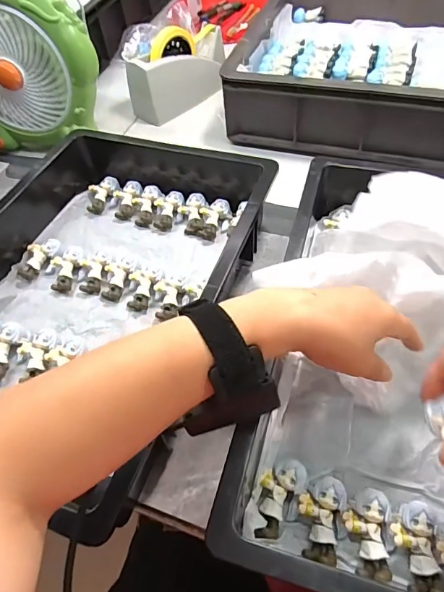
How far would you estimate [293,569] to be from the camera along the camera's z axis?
26.6 cm

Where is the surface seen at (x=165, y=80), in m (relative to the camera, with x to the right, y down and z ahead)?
(-0.098, -0.376, 0.717)

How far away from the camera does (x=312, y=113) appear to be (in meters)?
0.619

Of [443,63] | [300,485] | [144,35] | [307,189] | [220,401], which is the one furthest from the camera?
[144,35]

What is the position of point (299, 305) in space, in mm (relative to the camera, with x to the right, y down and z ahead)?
(49, 6, 259)

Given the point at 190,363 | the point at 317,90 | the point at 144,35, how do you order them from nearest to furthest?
the point at 190,363 → the point at 317,90 → the point at 144,35

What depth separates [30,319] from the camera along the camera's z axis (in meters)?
0.515

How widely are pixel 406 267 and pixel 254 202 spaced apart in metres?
0.181

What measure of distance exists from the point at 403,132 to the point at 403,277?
1.094ft

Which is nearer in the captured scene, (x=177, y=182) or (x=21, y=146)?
(x=177, y=182)

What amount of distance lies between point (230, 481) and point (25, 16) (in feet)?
2.070

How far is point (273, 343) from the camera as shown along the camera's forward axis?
250mm

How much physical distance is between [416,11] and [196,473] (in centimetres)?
86.5

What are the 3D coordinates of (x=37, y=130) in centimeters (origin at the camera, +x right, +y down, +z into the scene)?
(-30.6, -27.6, 68.9)

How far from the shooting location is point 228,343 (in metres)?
0.238

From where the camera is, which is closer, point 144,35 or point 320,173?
point 320,173

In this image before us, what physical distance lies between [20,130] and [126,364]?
0.619 meters

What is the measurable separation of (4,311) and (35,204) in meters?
0.212

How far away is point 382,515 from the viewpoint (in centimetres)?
33.5

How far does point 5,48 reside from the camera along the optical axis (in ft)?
1.986

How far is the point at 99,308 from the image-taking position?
51.0cm

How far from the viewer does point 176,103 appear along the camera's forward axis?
2.467ft

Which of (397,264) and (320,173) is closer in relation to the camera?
(397,264)
